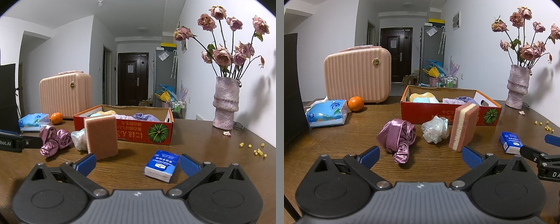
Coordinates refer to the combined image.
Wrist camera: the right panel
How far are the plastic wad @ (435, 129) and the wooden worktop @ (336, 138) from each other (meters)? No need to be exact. 0.27
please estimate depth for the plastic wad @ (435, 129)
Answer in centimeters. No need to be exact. 28
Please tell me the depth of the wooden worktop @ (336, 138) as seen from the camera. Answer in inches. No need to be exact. 12
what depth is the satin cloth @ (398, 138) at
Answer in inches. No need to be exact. 9
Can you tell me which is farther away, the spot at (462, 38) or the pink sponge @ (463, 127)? spot at (462, 38)
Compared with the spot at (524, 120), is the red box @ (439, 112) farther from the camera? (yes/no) no
